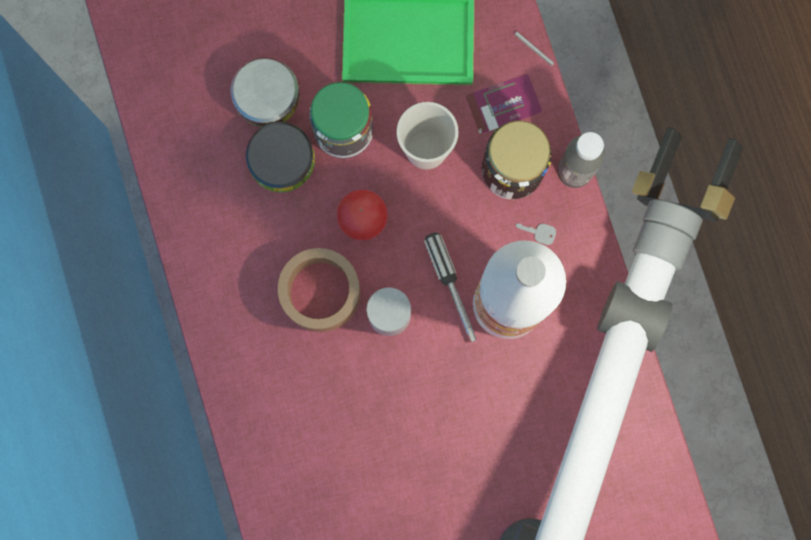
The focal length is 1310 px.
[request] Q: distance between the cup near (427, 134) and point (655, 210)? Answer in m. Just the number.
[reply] 0.32
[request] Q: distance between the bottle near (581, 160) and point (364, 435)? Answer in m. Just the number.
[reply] 0.43
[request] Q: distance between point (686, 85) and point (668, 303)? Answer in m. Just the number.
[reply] 0.85
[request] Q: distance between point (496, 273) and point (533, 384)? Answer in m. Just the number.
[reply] 0.28
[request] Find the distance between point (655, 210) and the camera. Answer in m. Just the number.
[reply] 1.52
